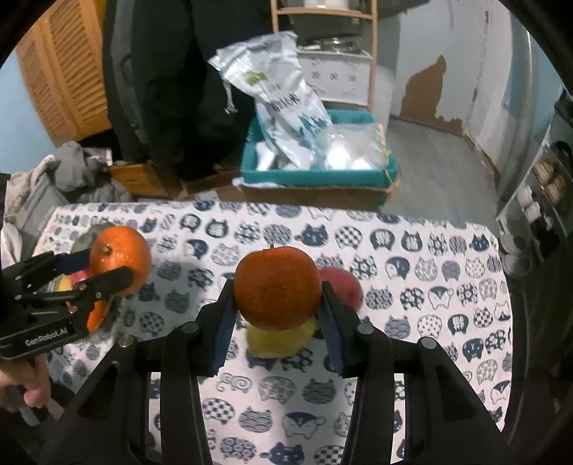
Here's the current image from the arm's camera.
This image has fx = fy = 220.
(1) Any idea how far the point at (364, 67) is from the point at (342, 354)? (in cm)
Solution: 68.5 centimetres
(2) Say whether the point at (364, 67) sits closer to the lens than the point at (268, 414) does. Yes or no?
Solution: no
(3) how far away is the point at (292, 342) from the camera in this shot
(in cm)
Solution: 20.8 centimetres, roughly.
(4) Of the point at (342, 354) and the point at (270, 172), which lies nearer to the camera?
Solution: Pretty sure it's the point at (342, 354).
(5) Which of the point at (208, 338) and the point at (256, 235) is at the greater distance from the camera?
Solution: The point at (256, 235) sits farther back.
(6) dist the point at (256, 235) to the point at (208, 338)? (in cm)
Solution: Somewhere around 26.8 centimetres.
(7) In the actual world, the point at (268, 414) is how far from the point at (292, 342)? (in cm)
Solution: It's about 10.7 centimetres.
